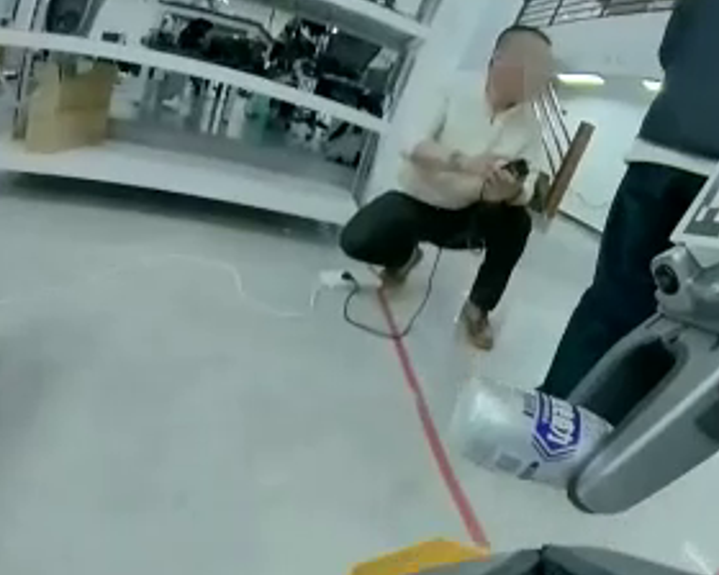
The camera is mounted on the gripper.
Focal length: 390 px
Question: What is the depth value of point (537, 80), in meters? Return JSON.
Answer: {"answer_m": 1.09}

Question: Need to know if point (378, 129) is further from the camera than point (378, 317). Return JSON.
Answer: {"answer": true}

Question: Point (324, 519) or point (263, 299), farther from camera? Return JSON.
Answer: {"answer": "point (263, 299)"}

Question: Report the depth value at point (458, 209). Measure in meters. Return JSON.
Answer: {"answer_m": 1.37}

Question: Camera distance of point (499, 124), in meters? Return JSON.
Answer: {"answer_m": 1.20}

Question: How far is point (537, 80) from point (378, 129), in meters? Return JSON.
Answer: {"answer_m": 0.75}

Question: Distance, point (324, 519) to point (263, 299), in meters? Return JSON.
Answer: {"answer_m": 0.82}

